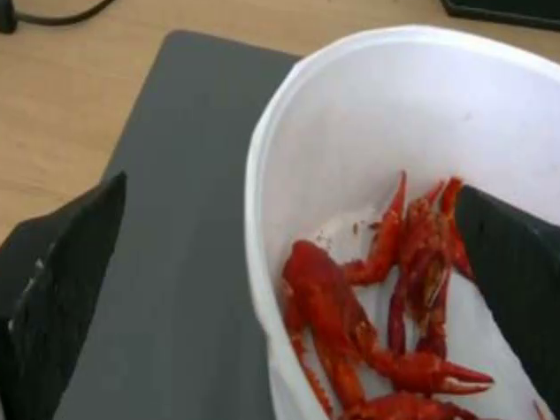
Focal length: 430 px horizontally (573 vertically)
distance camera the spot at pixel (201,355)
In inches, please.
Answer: 9
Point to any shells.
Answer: (399,340)
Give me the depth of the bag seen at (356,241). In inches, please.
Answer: bag not found
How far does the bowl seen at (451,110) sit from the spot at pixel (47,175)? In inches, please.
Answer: 10
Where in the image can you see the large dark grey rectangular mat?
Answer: (187,234)
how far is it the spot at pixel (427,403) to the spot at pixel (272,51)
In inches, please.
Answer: 11
